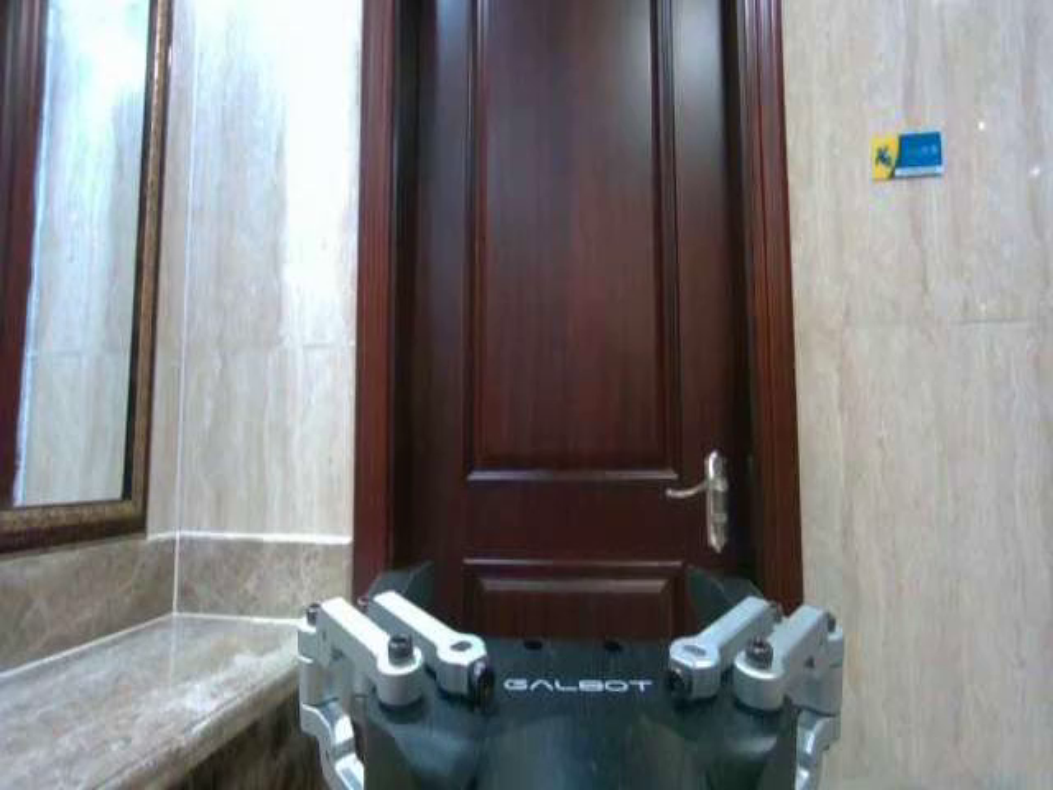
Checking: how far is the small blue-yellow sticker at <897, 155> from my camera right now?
99 centimetres
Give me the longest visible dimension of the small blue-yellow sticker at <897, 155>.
12 centimetres
